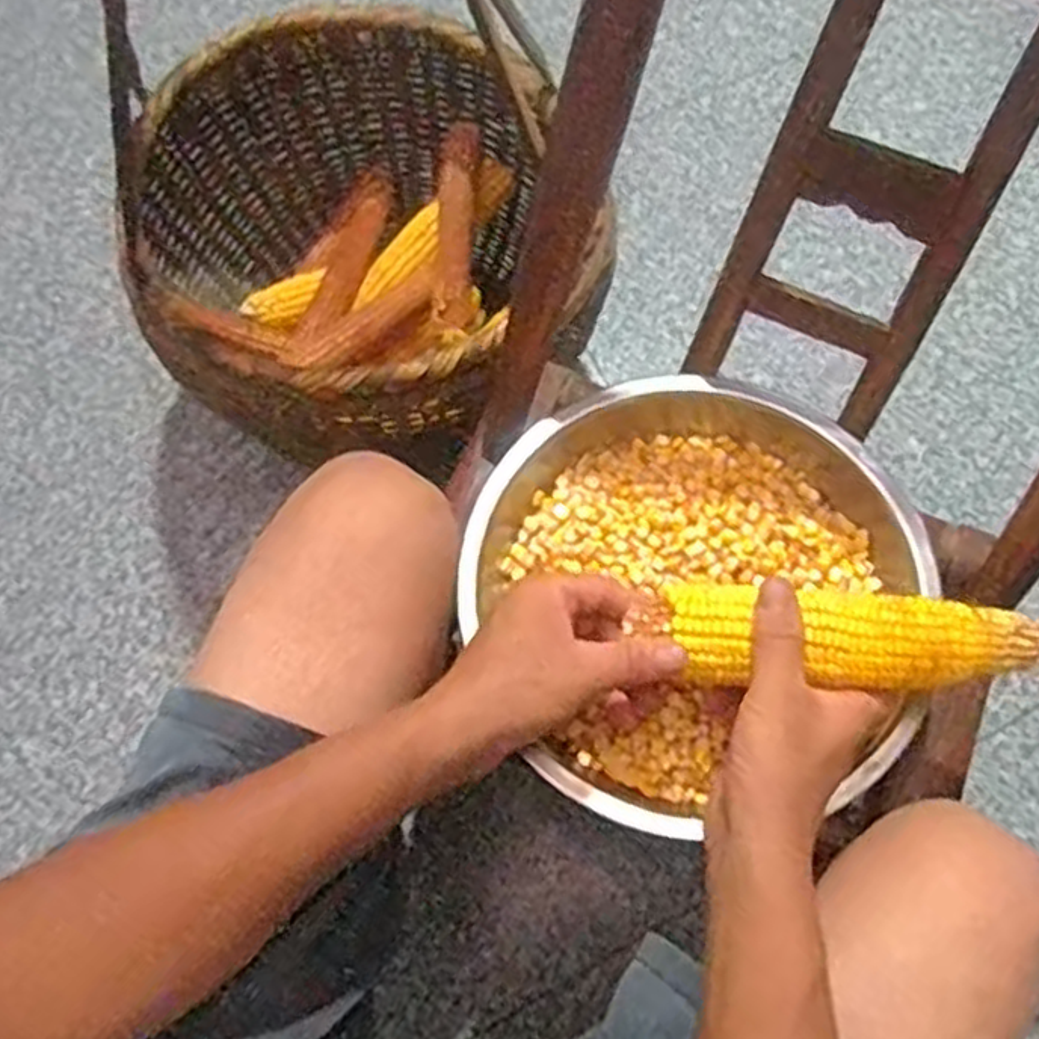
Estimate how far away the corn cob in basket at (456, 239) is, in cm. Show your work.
Edge pixels: (459, 122), (451, 328)
Real size ≈ 19.4 cm
Size in the image = √((459 − 451)² + (328 − 122)²) = 206 px
Focal length ≈ 960 px
Distance from the camera = focal length × real size / size in the image = 960 × 19.4 / 206 = 90.4 cm
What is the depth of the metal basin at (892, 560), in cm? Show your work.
Edge pixels: (455, 594), (941, 594)
Real size ≈ 29.8 cm
Size in the image = 941 − 455 = 486 px
Distance from the camera = focal length × real size / size in the image = 960 × 29.8 / 486 = 58.9 cm
